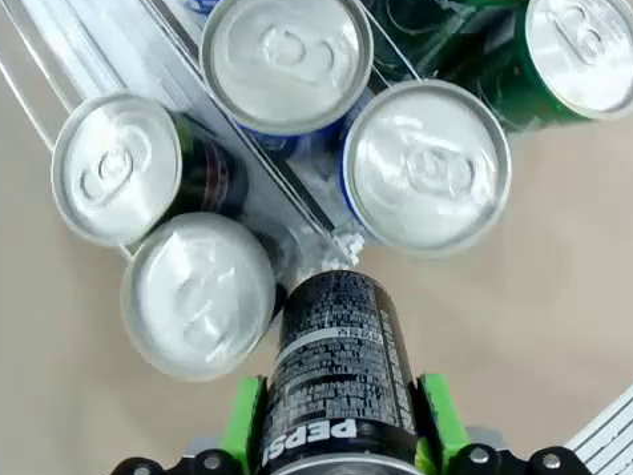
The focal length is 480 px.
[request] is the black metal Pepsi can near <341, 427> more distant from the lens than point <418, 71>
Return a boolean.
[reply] False
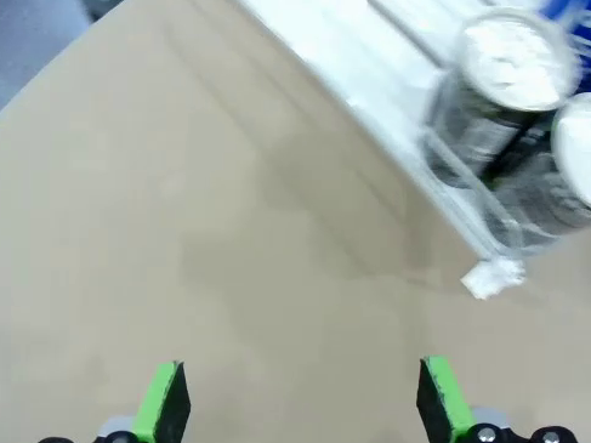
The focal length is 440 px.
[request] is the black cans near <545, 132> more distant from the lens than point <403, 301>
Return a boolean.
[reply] False
